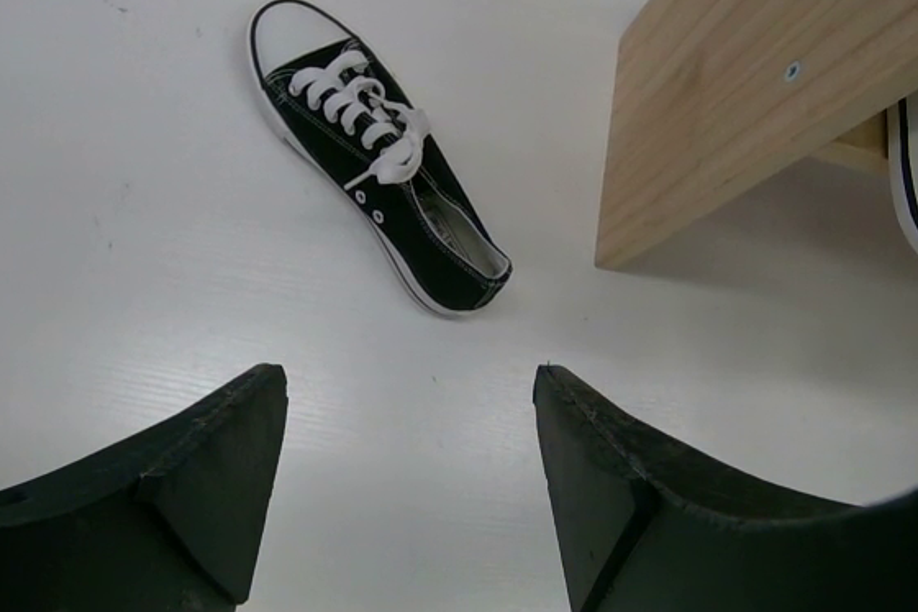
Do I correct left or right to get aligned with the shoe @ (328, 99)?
Left
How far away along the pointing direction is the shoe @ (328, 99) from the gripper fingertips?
26.7 centimetres
